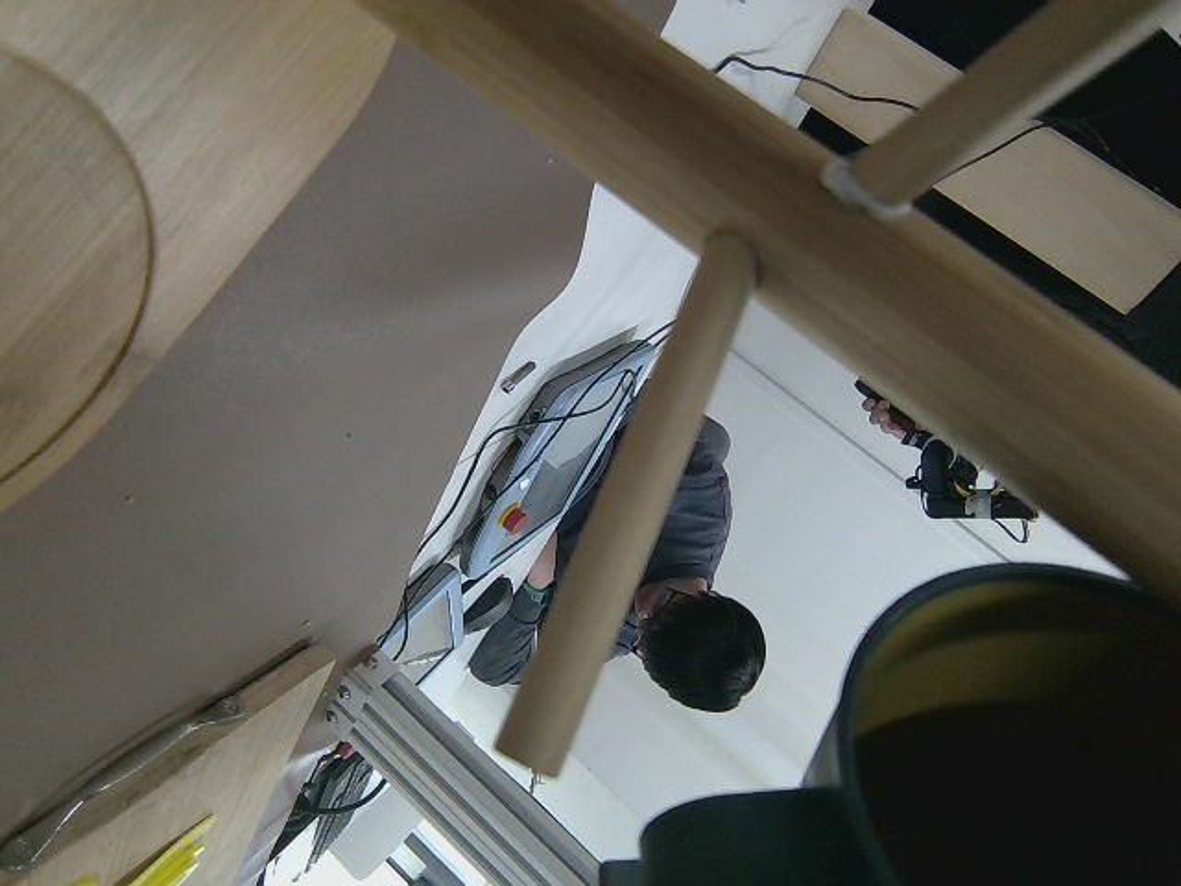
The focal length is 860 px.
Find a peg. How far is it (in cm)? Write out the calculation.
Pixel: (619, 536)
Endpoints: (525, 765), (739, 240)
Size in pixels = sqrt((739 - 525)**2 + (765 - 240)**2) = 567 px
Real size ~ 8.0 cm
Distance from the camera = focal length * real size / size in pixels = 860 * 8.0 / 567 = 12.1 cm
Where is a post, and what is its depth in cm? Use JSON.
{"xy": [831, 240], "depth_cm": 12.3}
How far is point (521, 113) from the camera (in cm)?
14.3
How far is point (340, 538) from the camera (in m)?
0.425
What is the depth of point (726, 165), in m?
0.127
